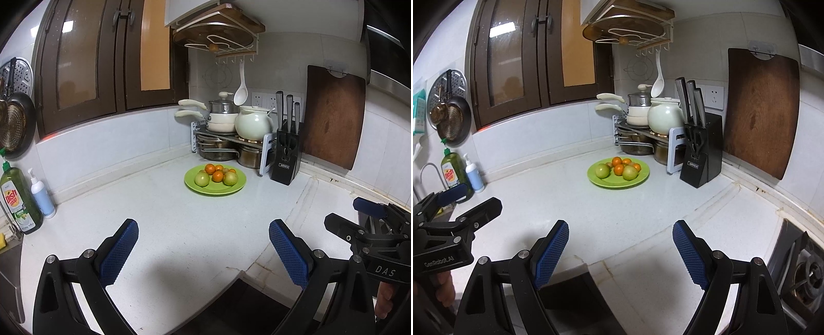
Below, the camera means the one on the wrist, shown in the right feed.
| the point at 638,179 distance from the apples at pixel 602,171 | 12.2 centimetres |
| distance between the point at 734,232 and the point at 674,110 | 40.8 centimetres |
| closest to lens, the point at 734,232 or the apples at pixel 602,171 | the point at 734,232 |
